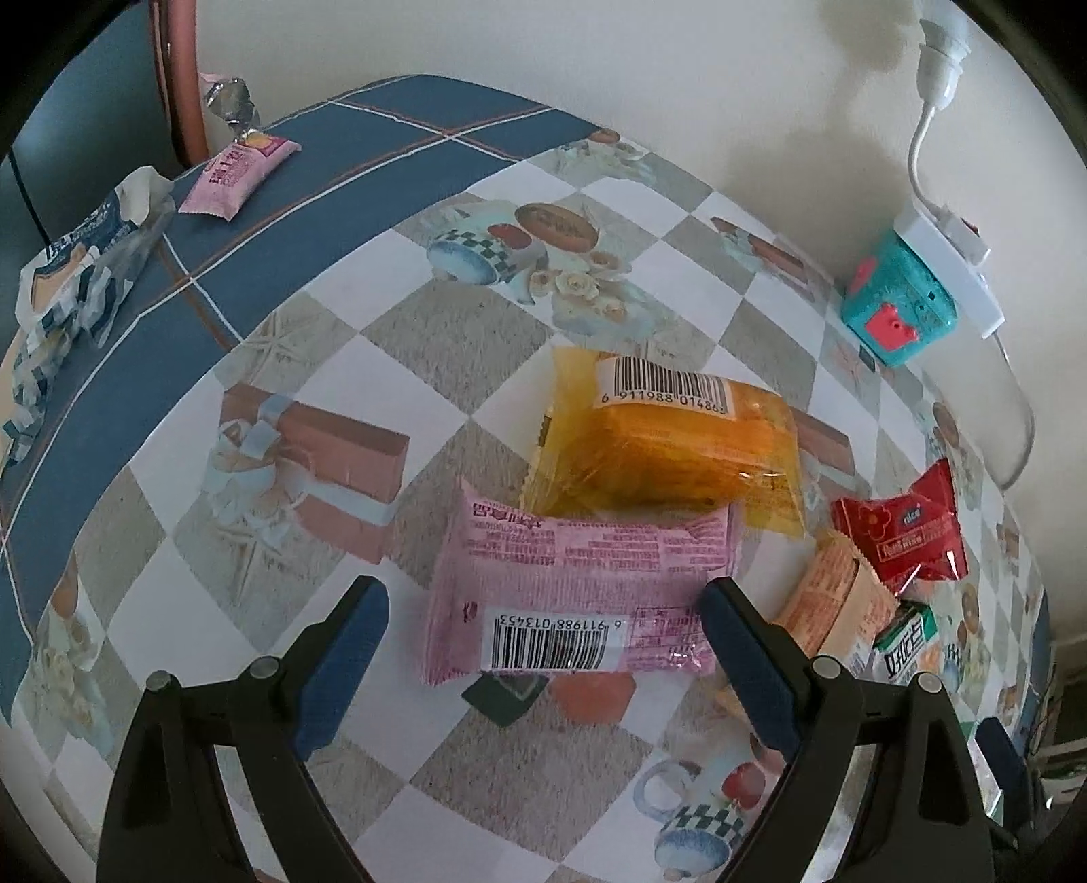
To reach the red packet at [892, 532] starting at the orange-yellow packet at [639, 433], which would be the wrong way to move in the image, right or left?
(a) left
(b) right
=> (a)
Viewing this image upside down (turned, not mirrored), which side of the orange-yellow packet at [639, 433] is the red packet at [892, 532] on, right or left?
(a) left
(b) right
=> (a)
Which has less clearance from the photo's bottom edge, the orange-yellow packet at [639, 433] or the small pink sachet at [526, 593]?
(a) the small pink sachet
(b) the orange-yellow packet
=> (a)
